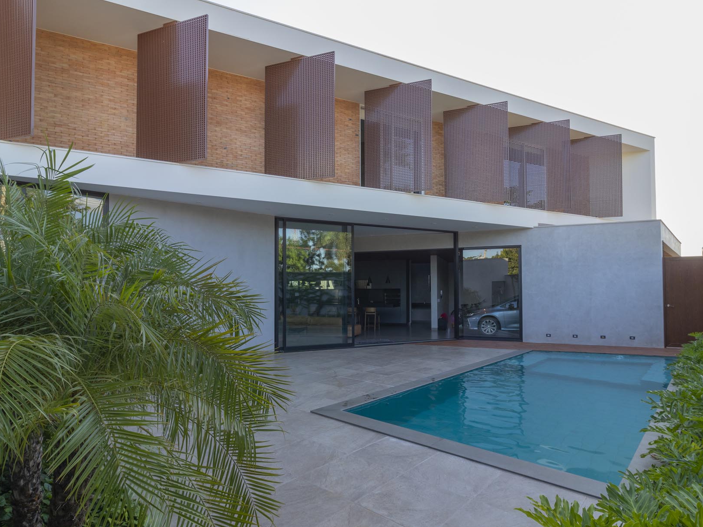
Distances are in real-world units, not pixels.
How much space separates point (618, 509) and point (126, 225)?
10.7 ft

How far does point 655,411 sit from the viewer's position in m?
6.03

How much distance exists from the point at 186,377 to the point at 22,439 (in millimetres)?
669

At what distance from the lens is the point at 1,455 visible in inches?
66.2

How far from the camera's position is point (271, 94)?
9.99 meters

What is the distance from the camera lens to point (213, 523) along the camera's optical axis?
204cm

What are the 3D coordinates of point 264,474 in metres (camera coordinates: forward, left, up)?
(2.31, 0.42, -1.03)

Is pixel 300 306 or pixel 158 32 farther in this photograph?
pixel 300 306

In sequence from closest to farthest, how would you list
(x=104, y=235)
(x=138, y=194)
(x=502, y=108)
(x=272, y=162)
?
(x=104, y=235) < (x=138, y=194) < (x=272, y=162) < (x=502, y=108)

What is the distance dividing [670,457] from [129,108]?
32.0ft

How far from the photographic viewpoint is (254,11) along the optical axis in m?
12.9

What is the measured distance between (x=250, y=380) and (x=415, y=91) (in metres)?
10.3

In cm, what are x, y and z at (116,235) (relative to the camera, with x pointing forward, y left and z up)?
(327, 161, 19)

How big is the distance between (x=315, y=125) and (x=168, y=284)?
285 inches

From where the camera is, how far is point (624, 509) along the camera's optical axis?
222 cm

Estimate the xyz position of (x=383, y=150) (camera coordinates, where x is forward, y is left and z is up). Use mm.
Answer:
(11084, -758, 2633)

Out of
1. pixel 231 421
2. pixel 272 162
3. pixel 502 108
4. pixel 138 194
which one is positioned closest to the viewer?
pixel 231 421

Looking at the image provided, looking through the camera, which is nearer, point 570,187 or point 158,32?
point 158,32

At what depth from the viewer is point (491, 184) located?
40.5 ft

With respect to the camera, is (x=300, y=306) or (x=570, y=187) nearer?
(x=300, y=306)

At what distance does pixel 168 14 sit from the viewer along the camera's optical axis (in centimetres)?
842

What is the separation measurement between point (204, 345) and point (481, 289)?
39.4 feet

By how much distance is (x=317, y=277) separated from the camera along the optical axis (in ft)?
37.1
